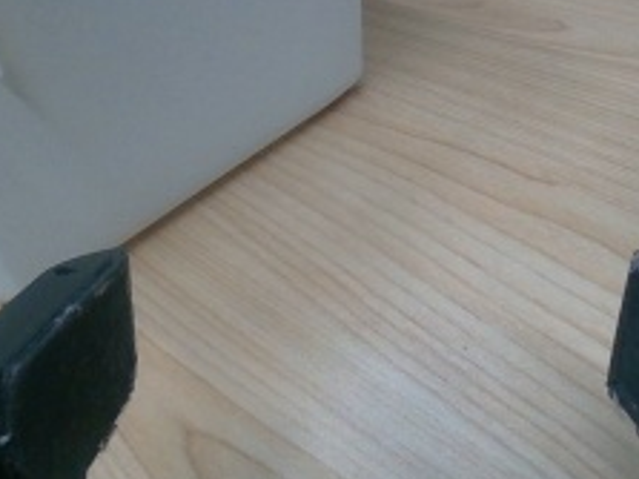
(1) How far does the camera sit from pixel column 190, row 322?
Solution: 0.168 m
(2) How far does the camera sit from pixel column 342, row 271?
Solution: 0.175 m
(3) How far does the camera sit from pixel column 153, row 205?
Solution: 0.187 m
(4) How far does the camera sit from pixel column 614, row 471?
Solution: 0.127 m
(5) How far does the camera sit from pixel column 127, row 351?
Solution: 0.093 m
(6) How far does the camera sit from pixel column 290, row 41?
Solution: 0.199 m
